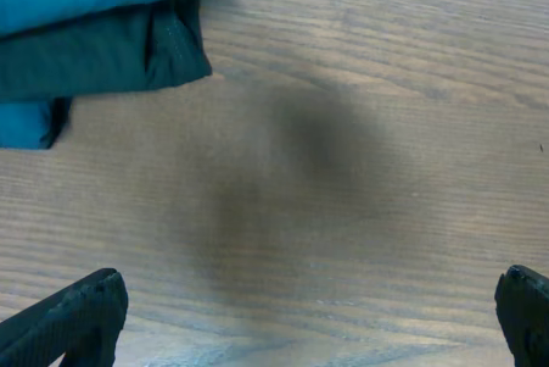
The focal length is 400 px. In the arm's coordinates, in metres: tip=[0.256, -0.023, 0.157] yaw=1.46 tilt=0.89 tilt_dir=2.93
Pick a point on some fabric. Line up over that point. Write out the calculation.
Fabric: at (13, 124)
Going straight down, the gripper lands at: (278, 311)
Error right in the picture ≈ -0.169 m
Error up in the picture ≈ 0.103 m
Picture right, in the arm's axes = (cos(yaw), sin(yaw)) = (cos(1.46), sin(1.46)) = (0.111, 0.994)
Picture up, in the arm's axes = (-sin(yaw), cos(yaw)) = (-0.994, 0.111)
Move = error right × picture right + error up × picture up = -0.169 × (0.111, 0.994) + 0.103 × (-0.994, 0.111) = (-0.121, -0.157) m
Target = tip + move = (0.256, -0.023) + (-0.121, -0.157) = (0.135, -0.180) m
Length of the move = √((-0.121)² + (-0.157)²) = 0.198 m
Already lined up (within 0.02 m)? 0.198 ≥ 0.02, so no
